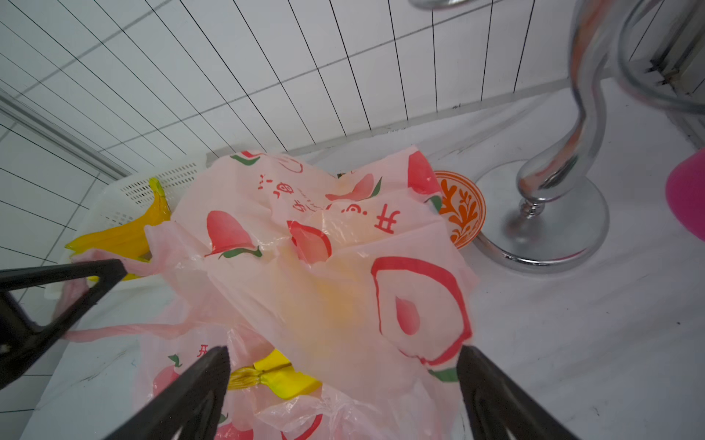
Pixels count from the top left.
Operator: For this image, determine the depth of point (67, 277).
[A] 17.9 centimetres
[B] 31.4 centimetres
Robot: A
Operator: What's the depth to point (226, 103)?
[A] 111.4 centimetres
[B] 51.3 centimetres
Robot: B
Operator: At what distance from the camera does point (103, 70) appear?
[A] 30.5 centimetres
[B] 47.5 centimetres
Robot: B
